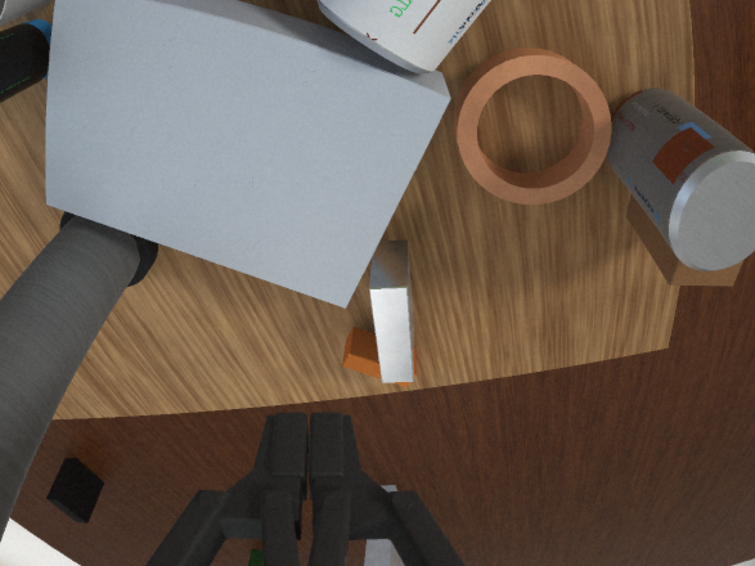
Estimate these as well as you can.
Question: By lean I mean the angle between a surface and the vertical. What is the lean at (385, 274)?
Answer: 0°

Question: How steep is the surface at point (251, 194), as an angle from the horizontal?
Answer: 0°

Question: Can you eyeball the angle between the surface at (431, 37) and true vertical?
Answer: 54°

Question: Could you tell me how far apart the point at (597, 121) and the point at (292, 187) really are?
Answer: 19.1 centimetres

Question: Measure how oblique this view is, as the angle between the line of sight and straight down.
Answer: 38°

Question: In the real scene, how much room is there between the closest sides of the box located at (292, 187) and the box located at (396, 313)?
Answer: 0.8 centimetres

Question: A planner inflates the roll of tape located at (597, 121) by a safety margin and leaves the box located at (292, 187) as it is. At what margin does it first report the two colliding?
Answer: 1.5 centimetres

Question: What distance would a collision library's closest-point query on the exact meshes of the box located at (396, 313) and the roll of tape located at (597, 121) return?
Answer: 7.5 centimetres

